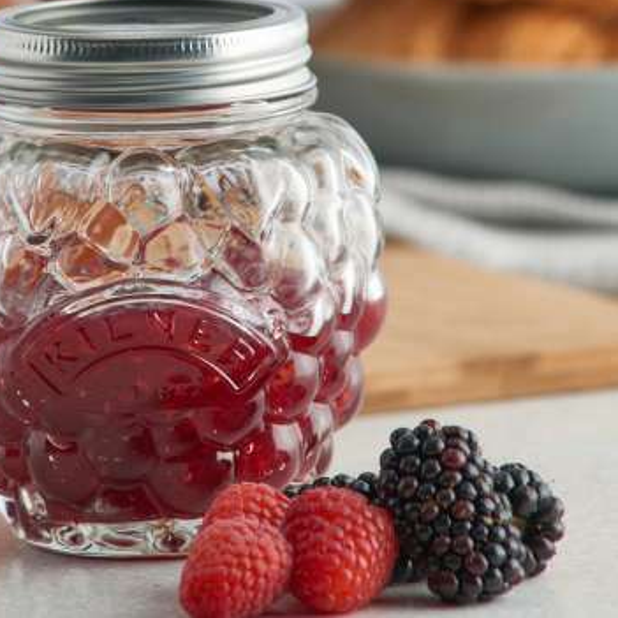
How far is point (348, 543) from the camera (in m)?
0.75
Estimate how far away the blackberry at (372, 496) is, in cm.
76.5
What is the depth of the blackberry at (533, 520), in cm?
76.5
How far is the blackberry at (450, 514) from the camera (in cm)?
75.5
